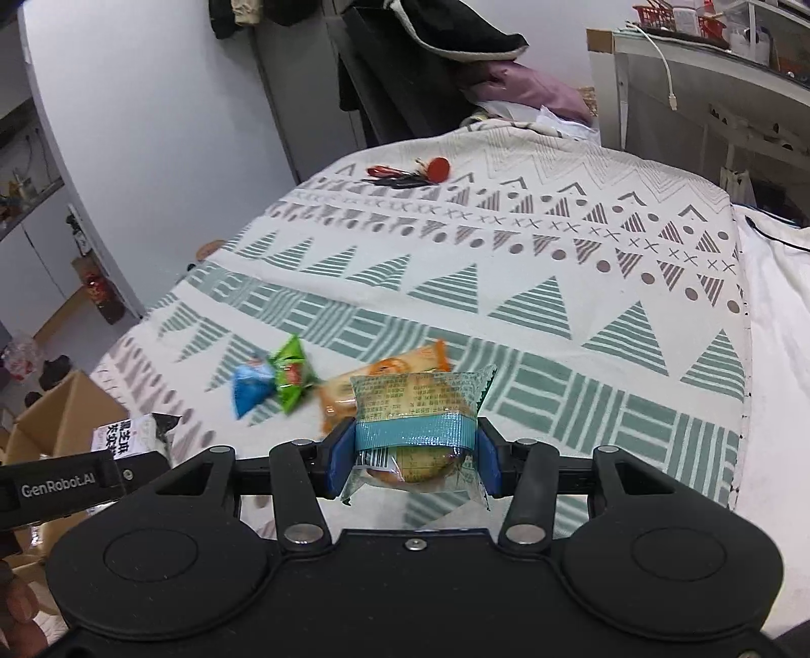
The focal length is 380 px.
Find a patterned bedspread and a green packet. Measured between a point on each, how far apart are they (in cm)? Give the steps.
Patterned bedspread: pixel (583, 268), depth ≈ 33.2 cm
Green packet: pixel (293, 373), depth ≈ 29.4 cm
Gap across the image ≈ 27.4 cm
Depth gap = 33.2 − 29.4 = 3.8 cm
Straight-line distance = √(gap across the image² + depth gap²) = √(27.4² + 3.8²) = 27.7 cm
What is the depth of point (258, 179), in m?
1.49
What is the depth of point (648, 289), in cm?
29.7
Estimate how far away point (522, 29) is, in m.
0.74
